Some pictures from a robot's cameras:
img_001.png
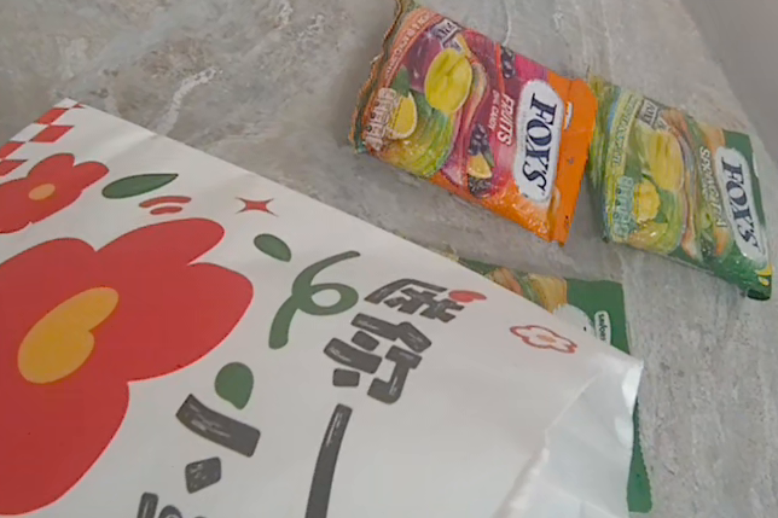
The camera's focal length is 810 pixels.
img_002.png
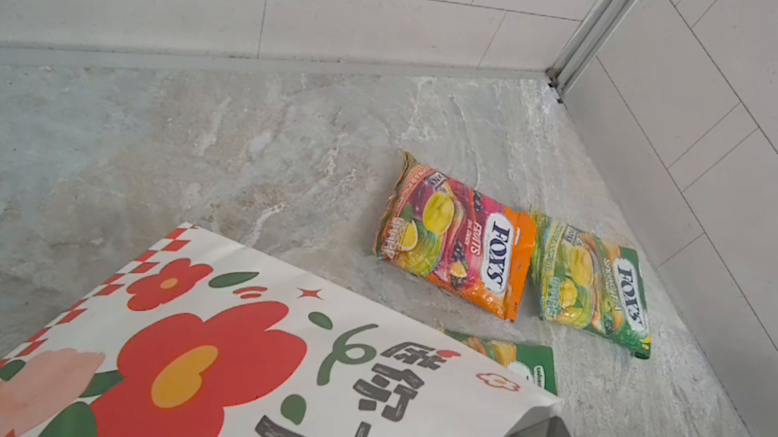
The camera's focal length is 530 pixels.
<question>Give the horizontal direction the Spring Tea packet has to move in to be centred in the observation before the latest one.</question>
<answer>left</answer>
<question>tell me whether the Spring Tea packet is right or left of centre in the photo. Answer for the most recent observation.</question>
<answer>right</answer>
